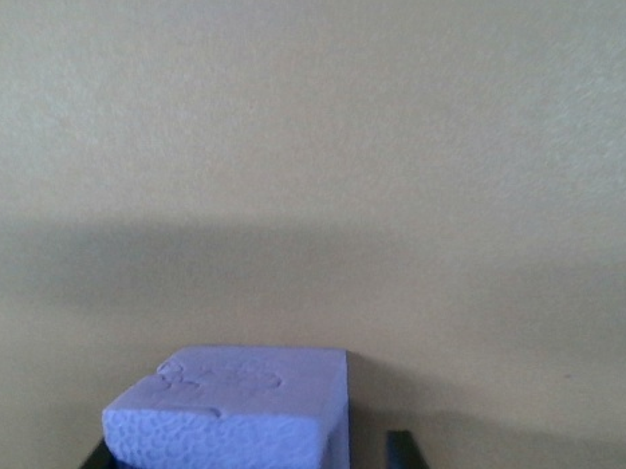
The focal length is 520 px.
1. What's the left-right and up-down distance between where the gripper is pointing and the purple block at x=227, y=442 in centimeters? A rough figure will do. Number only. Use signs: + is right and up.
[-1, +2]
